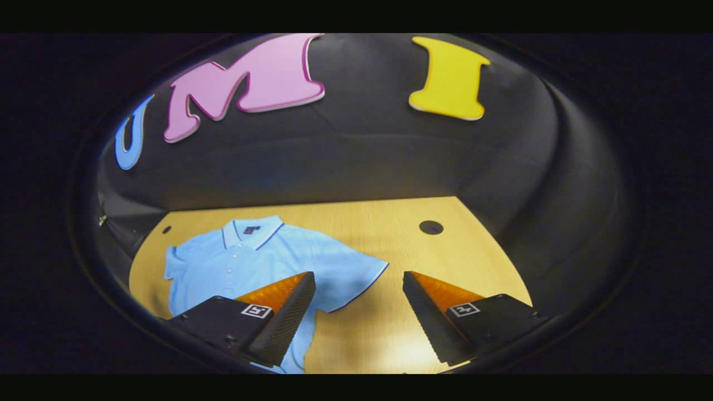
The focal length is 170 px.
what's the gap in depth from the surface at (413, 253) to the surface at (323, 197)
[1] 4.2 centimetres [2] 14.6 centimetres [3] 7.8 centimetres

2

From the camera, how far is the surface at (230, 276)?
[1] 39.1 centimetres [2] 25.1 centimetres

2

quick check: the surface at (235, 130) or the surface at (247, 308) closer to cam?
[1] the surface at (235, 130) [2] the surface at (247, 308)

2

Compute the depth of the surface at (480, 211) in camera coordinates.
[1] 11.0 centimetres [2] 44.8 centimetres [3] 22.2 centimetres [4] 5.5 centimetres

2

